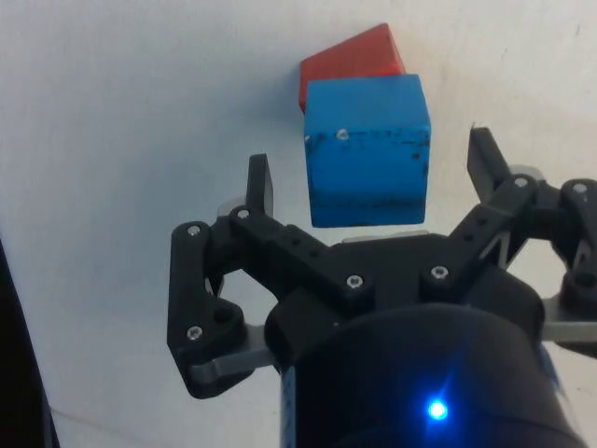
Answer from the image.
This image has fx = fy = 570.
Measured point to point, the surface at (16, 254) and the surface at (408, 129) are 31.3 cm apart.
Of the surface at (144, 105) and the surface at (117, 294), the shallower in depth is the surface at (144, 105).
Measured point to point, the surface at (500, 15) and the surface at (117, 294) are 31.3 cm apart.
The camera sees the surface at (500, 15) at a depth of 28.7 cm.
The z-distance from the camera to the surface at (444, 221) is 37.1 cm.
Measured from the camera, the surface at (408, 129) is 20.0 cm away.
